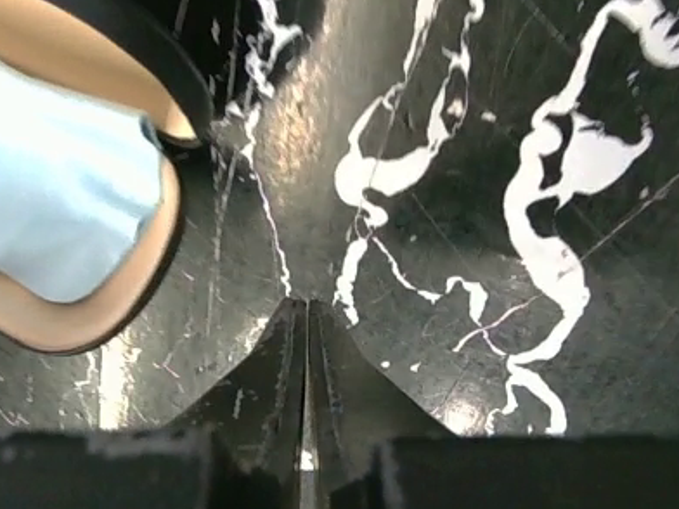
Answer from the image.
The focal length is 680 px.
Which of these is closer to the viewer: pixel x=144, y=227 or pixel x=532, y=0? Answer in a sentence.
Pixel x=532, y=0 is nearer the lens.

More than 400 mm between the camera and the black marbled table at x=655, y=362?
Nope

What distance is there between pixel x=428, y=227 and the black marbled table at x=655, y=362? Answer in mm. Tell me briefly.
About 60 mm apart.

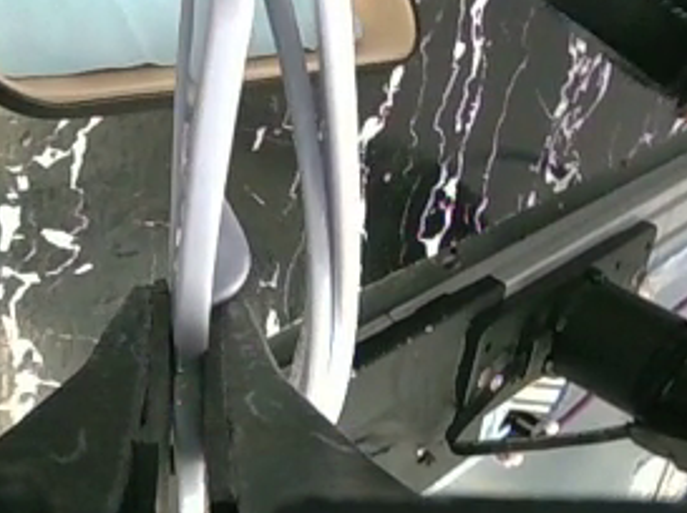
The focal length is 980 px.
Which of these is closer to the viewer: pixel x=127, y=96 or pixel x=474, y=132? Answer in a sentence.
Pixel x=127, y=96 is nearer the lens.

More than 1000 mm between the camera and pixel x=544, y=378?
Nope

What distance is there between pixel x=544, y=378 and pixel x=127, y=96? Answer in mm. Tell me briefly.
About 440 mm apart.

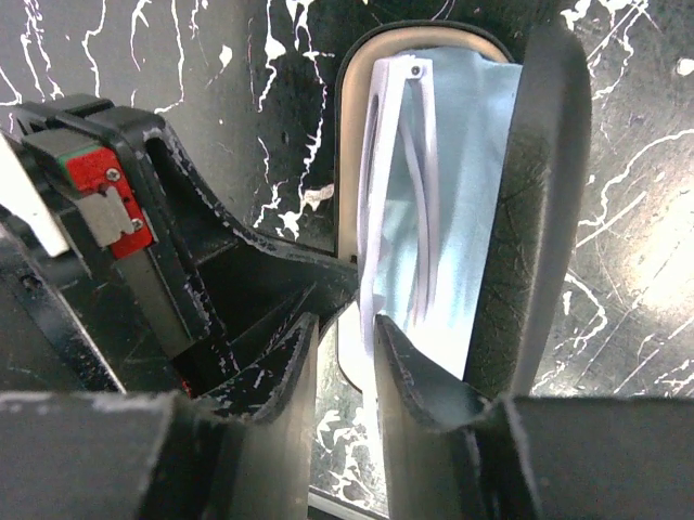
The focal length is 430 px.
Which of these is closer to the viewer: pixel x=86, y=143 or pixel x=296, y=308? Answer in a sentence.
Pixel x=86, y=143 is nearer the lens.

More than 80 mm between the camera and pixel x=230, y=161?
Yep

What distance is there between pixel x=675, y=339 and pixel x=100, y=112? Answer in mm. Tell me briefly.
About 207 mm apart.

